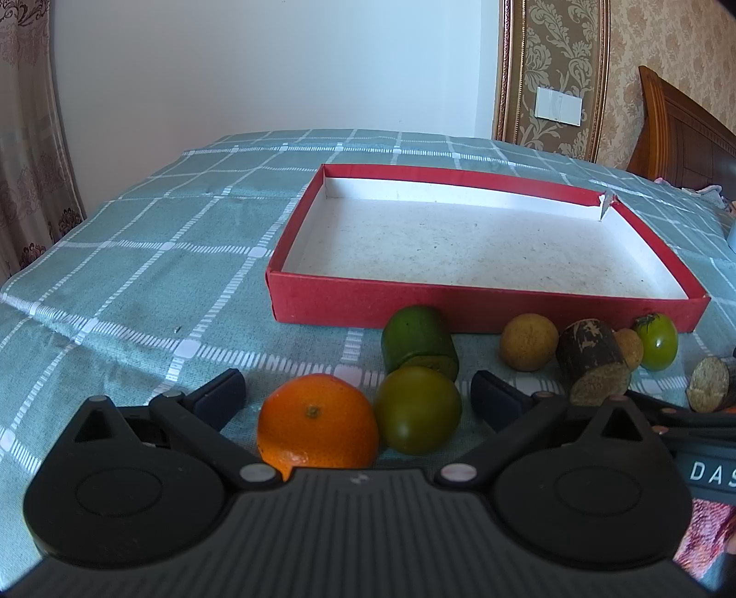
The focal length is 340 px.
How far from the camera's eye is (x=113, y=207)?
13.73 inches

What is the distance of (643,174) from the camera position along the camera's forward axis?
0.82 metres

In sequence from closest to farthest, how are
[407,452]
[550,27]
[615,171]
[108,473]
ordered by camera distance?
[108,473] → [407,452] → [615,171] → [550,27]

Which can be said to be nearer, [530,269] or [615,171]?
[530,269]

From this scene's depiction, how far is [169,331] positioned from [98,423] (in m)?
0.12

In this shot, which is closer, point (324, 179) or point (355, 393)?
point (355, 393)

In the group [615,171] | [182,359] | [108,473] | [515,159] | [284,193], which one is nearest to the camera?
[108,473]

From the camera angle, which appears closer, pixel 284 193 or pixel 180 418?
pixel 180 418

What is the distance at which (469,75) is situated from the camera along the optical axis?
74.9 centimetres

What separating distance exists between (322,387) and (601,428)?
8.7cm

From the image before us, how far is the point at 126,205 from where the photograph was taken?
346 mm

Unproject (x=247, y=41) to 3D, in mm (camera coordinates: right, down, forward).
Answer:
(-271, -609, 640)

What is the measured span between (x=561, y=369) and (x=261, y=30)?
894 mm

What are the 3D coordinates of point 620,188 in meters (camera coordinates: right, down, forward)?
(0.451, -0.178, 0.445)

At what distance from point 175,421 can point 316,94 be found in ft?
2.81

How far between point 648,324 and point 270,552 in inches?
8.28

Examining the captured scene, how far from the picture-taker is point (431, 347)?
0.450 feet

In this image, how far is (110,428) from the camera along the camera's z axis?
6.7 centimetres

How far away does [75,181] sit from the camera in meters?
0.72

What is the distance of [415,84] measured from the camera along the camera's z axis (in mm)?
758

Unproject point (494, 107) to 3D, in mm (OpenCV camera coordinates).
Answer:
(344, -466, 731)

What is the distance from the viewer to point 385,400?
0.12 metres

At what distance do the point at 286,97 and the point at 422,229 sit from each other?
683 millimetres
